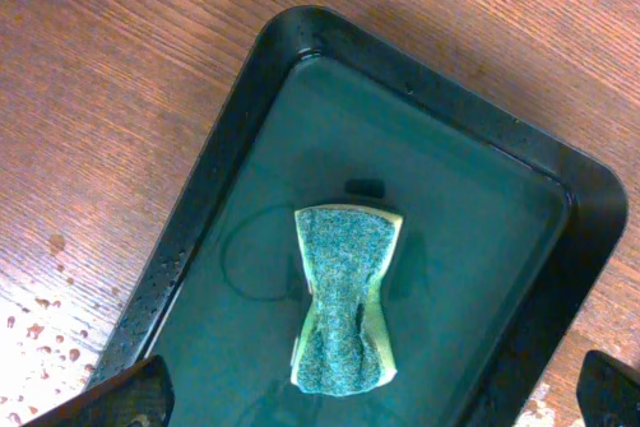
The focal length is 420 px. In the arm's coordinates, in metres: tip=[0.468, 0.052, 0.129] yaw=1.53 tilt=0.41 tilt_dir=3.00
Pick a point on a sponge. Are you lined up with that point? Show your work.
Sponge: at (347, 233)
Going straight down, the gripper lands at: (366, 288)
Error right in the picture ≈ -0.009 m
Error up in the picture ≈ 0.027 m
Picture right, in the arm's axes = (cos(yaw), sin(yaw)) = (cos(1.53), sin(1.53)) = (0.041, 0.999)
Picture up, in the arm's axes = (-sin(yaw), cos(yaw)) = (-0.999, 0.041)
Move = error right * picture right + error up * picture up = -0.009 * (0.041, 0.999) + 0.027 * (-0.999, 0.041) = (-0.027, -0.008) m
New position = tip + move = (0.468, 0.052) + (-0.027, -0.008) = (0.441, 0.044) m
Distance to move = sqrt((-0.027)^2 + (-0.008)^2) = 0.028 m
Lined up (within 0.02 m)? 0.028 >= 0.02, so no
